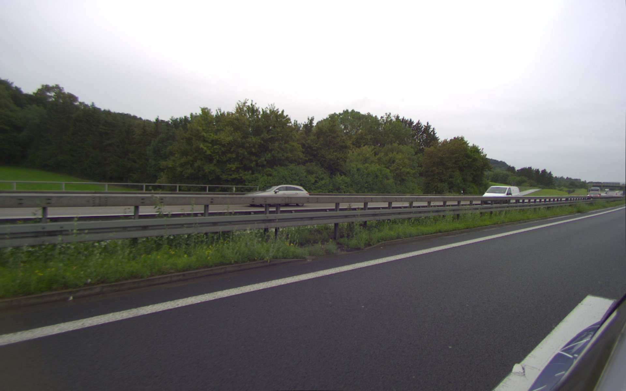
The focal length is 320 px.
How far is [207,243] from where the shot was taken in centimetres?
726

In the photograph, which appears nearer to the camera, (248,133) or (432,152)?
(248,133)

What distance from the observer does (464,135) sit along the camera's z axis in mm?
53475

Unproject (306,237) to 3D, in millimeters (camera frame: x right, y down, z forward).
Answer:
(-52, 1248, 9109)

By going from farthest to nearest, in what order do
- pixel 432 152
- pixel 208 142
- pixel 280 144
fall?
pixel 432 152 > pixel 280 144 > pixel 208 142

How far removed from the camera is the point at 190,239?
635 centimetres

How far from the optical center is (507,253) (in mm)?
7960

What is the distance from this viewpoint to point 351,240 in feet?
29.4

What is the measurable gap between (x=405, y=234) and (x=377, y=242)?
1453mm

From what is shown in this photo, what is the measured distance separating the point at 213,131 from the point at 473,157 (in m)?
41.0

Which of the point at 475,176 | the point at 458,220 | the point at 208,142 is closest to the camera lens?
the point at 458,220

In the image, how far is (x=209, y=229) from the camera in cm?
653

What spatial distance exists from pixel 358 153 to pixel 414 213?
29895mm

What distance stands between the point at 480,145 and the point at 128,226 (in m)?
57.6

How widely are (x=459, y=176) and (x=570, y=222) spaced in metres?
35.9

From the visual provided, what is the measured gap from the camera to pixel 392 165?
42088mm

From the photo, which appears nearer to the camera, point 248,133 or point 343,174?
point 248,133

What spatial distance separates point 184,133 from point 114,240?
25.1 metres

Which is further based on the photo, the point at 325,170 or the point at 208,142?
the point at 325,170

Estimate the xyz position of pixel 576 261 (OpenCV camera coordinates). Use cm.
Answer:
(592, 148, 715)

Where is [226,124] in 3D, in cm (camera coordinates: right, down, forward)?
(-760, -596, 2972)

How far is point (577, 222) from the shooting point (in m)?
16.5

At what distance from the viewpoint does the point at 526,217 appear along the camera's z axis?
17865 millimetres
